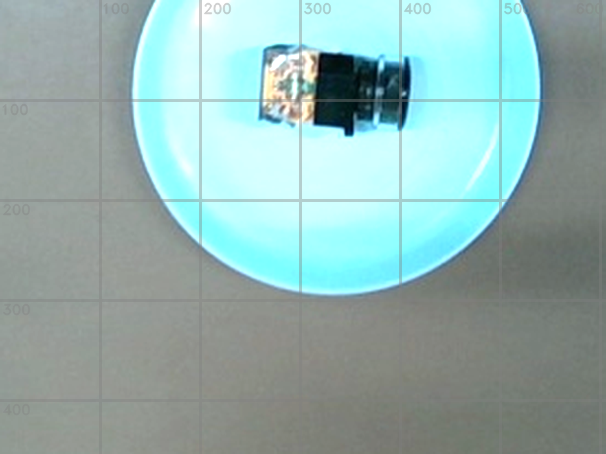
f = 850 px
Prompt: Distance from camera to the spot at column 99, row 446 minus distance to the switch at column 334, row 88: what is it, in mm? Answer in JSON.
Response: {"value_mm": 77}

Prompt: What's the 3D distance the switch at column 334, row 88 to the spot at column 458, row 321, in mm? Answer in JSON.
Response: {"value_mm": 140}

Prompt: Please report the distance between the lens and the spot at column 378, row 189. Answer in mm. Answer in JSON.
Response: {"value_mm": 414}

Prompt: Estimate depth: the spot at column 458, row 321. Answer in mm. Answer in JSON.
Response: {"value_mm": 436}

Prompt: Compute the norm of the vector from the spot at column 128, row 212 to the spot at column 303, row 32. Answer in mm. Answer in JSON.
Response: {"value_mm": 124}

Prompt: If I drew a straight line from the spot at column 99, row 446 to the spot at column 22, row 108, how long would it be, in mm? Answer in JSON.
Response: {"value_mm": 182}

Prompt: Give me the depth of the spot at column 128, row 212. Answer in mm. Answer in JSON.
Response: {"value_mm": 421}

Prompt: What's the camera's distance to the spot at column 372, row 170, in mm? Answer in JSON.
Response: {"value_mm": 411}

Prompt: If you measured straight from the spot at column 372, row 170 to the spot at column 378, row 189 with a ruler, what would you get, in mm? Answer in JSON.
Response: {"value_mm": 10}

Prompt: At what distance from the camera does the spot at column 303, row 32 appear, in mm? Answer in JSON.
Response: {"value_mm": 395}

